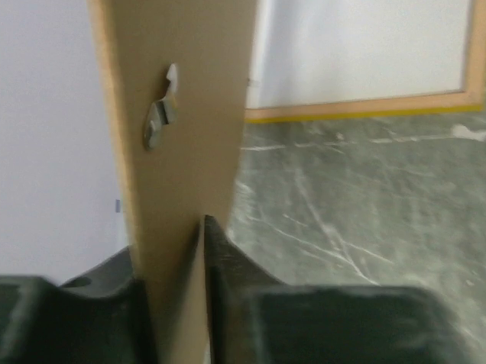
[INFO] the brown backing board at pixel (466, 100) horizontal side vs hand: Right.
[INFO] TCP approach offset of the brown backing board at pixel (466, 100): 0.197 m.
